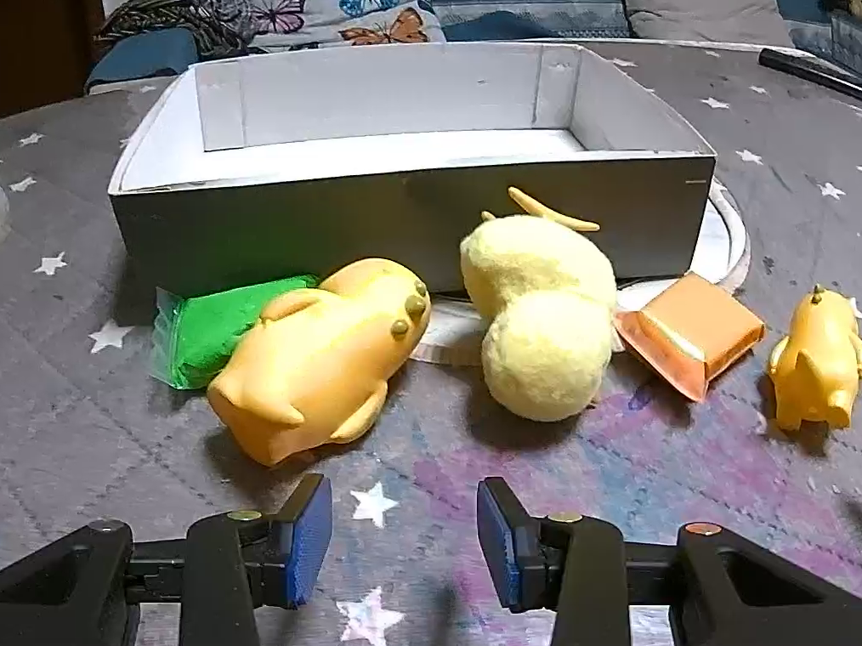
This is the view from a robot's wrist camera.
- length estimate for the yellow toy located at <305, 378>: 0.089 m.
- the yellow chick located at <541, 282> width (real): 0.053 m.
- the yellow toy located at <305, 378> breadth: 0.054 m.
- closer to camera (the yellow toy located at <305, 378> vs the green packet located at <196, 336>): The yellow toy.
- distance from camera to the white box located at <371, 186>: 0.257 m.
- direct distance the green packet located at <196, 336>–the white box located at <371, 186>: 0.095 m.
